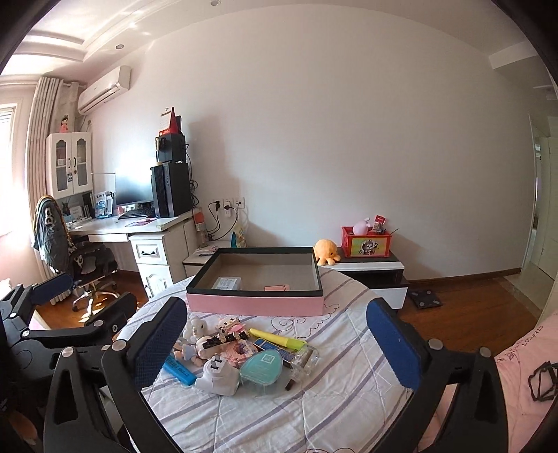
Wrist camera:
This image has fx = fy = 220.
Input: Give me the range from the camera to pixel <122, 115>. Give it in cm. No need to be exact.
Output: ~148 centimeters
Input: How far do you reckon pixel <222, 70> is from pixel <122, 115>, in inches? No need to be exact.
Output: ~44 inches
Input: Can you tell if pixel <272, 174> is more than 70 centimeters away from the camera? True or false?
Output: True
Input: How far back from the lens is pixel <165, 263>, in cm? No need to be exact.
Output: ~122 centimeters
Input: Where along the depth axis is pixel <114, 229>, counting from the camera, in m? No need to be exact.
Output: ~1.22 meters
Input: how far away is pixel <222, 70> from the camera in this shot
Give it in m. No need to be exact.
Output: ~1.31 meters
